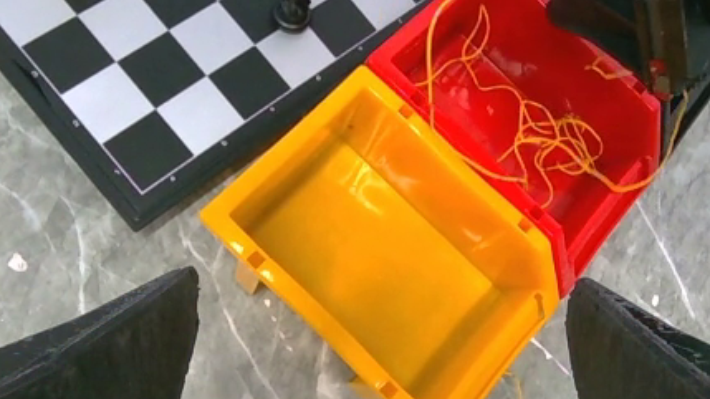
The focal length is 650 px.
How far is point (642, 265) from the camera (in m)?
0.453
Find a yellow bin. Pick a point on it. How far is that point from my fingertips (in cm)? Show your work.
Where the fingertips would meet: pixel (380, 290), depth ≈ 14.9 cm
Yellow bin: pixel (359, 217), depth ≈ 40.4 cm
Forward = object depth − fingertip depth = 40.4 − 14.9 = 25.5 cm
Right of the fingertips ≈ -2.3 cm
Down from the fingertips ≈ -1.5 cm
Total distance = √(forward² + right² + down²) = √(25.5² + (-2.3)² + (-1.5)²) = 25.6 cm
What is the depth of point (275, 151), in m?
0.320
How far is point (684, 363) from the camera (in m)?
0.093
